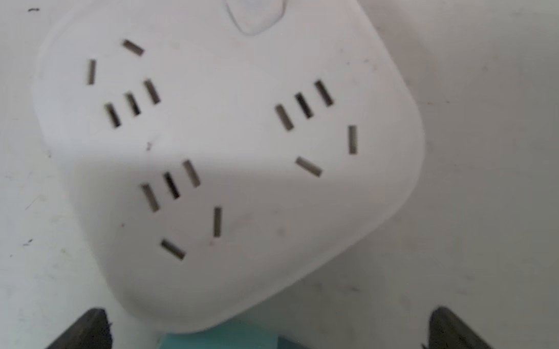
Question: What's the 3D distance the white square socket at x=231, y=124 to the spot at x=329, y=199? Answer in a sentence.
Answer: I'd say 33 mm.

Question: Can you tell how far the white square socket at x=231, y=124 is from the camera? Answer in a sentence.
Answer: The white square socket at x=231, y=124 sits about 95 mm away.

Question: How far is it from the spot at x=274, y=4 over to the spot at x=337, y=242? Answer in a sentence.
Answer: It's about 64 mm.

